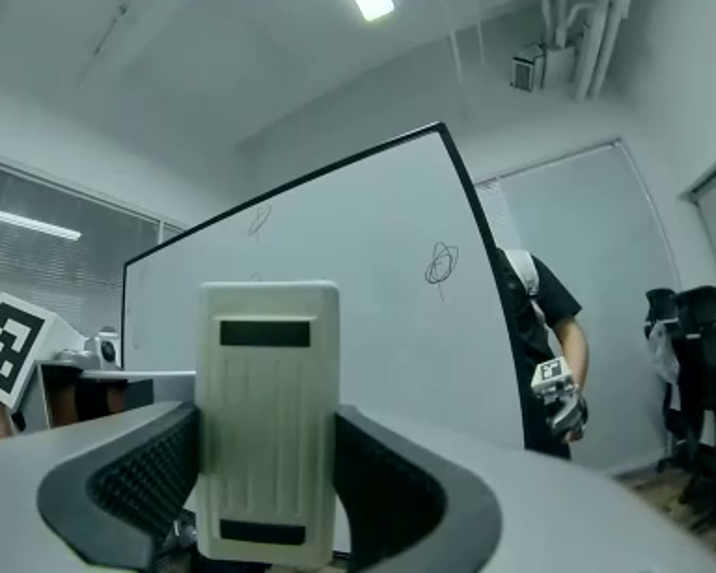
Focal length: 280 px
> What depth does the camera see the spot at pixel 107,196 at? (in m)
1.32 metres
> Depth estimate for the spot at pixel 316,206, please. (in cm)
67 centimetres
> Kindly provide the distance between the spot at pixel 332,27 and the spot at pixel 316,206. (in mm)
2290 millimetres
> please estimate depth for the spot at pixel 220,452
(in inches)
3 inches
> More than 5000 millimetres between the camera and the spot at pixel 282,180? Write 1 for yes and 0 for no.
0
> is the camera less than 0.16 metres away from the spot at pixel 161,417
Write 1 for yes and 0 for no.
1
